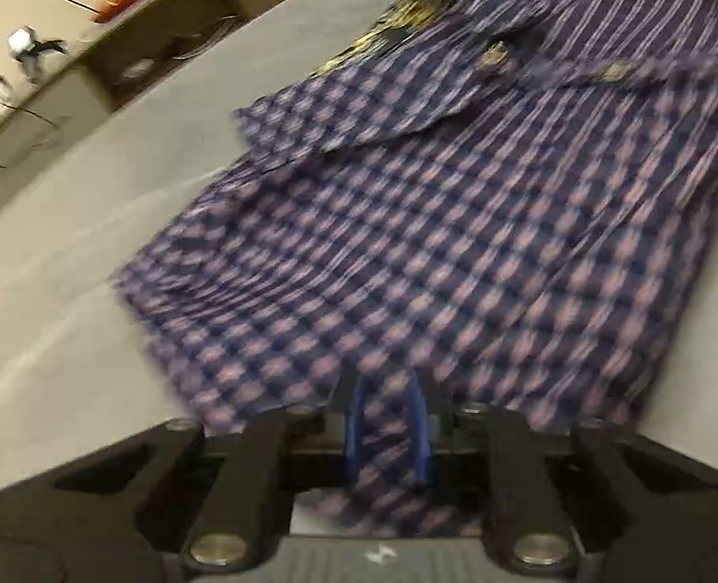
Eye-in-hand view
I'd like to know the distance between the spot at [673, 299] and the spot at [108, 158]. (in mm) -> approximately 505 mm
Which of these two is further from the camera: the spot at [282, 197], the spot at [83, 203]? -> the spot at [83, 203]
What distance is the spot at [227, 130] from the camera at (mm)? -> approximately 396 mm
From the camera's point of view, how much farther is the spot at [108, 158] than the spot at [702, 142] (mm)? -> approximately 322 mm
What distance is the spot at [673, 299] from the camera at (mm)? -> approximately 155 mm
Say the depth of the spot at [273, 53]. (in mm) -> approximately 469 mm
